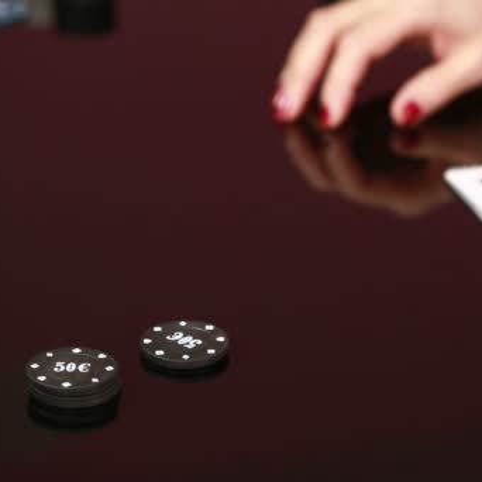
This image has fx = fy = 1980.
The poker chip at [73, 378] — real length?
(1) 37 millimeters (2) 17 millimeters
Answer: 1
